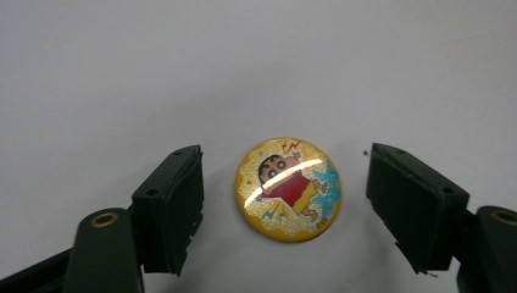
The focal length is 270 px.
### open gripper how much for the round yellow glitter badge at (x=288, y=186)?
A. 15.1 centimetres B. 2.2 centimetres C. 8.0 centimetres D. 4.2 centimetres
D

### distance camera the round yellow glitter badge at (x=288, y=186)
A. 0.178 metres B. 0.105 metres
B

